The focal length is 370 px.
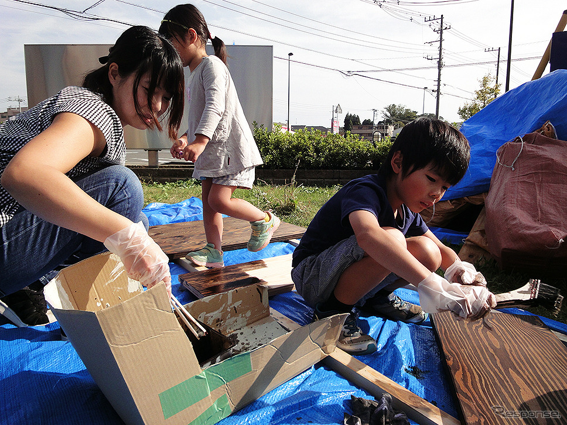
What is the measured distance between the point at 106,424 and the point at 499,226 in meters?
2.23

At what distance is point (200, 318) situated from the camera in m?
1.41

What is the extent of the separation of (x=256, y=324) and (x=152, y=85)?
99cm

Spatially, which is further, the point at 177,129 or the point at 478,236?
the point at 478,236

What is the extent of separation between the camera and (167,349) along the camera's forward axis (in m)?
0.85

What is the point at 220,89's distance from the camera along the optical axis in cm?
221

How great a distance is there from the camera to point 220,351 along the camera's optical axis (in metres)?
1.11

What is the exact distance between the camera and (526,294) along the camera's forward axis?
144 centimetres

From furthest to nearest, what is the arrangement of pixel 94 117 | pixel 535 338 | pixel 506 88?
pixel 506 88 > pixel 535 338 > pixel 94 117

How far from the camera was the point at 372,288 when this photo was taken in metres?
1.41

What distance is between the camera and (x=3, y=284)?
4.09ft

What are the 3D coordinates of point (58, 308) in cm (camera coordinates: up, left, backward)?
(-21, 49, -81)

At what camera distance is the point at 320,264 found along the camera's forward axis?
149 centimetres

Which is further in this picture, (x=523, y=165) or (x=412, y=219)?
(x=523, y=165)

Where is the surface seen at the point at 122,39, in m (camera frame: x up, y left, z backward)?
(0.59, 0.55, -1.27)

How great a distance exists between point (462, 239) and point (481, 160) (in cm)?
66

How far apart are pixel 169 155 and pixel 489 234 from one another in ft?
34.2

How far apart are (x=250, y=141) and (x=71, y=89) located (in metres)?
1.31

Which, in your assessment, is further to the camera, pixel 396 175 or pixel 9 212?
pixel 396 175

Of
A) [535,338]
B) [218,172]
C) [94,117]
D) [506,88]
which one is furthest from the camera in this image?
[506,88]

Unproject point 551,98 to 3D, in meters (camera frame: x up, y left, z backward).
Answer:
(0.84, -1.97, -2.73)

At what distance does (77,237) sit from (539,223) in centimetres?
227

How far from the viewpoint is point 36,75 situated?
22.0ft
